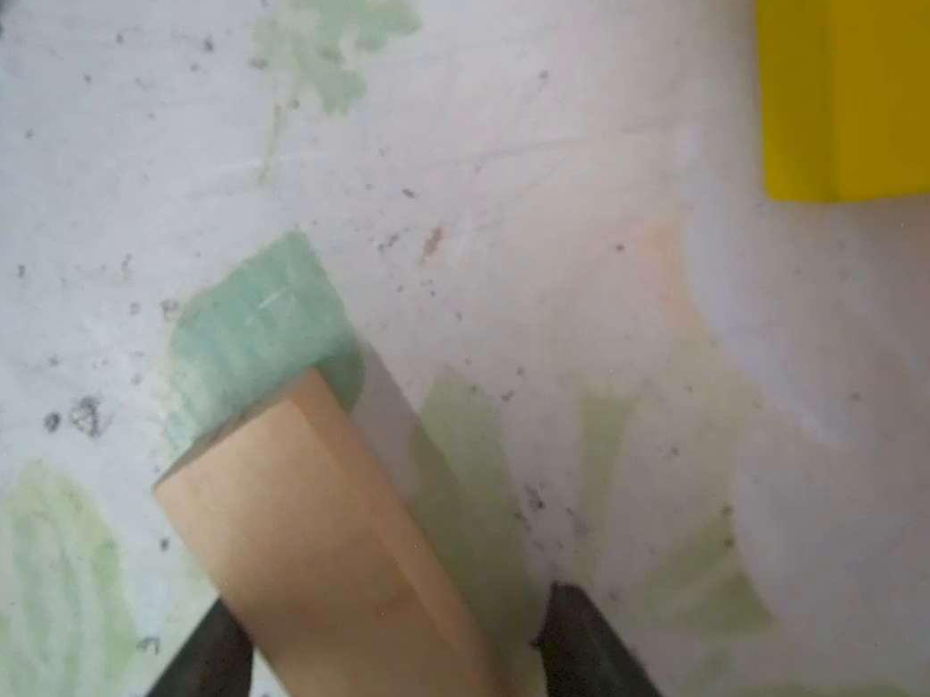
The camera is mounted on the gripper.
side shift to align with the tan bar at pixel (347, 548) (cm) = 0.6 left
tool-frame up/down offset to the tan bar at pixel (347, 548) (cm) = 2.1 up
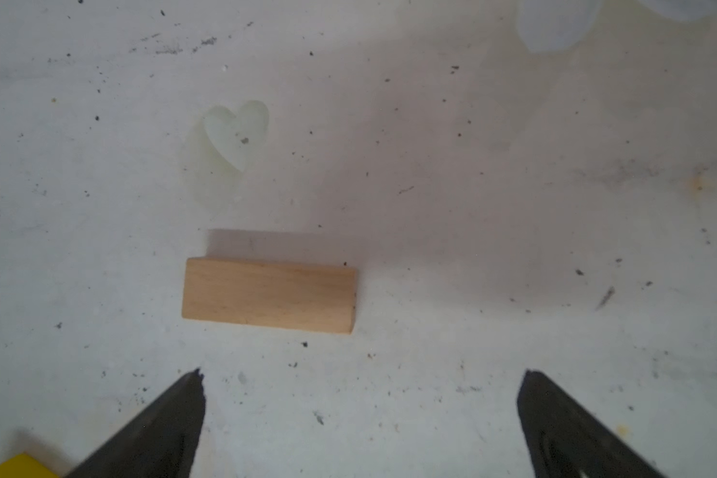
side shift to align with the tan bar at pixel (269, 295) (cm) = 3.8 left
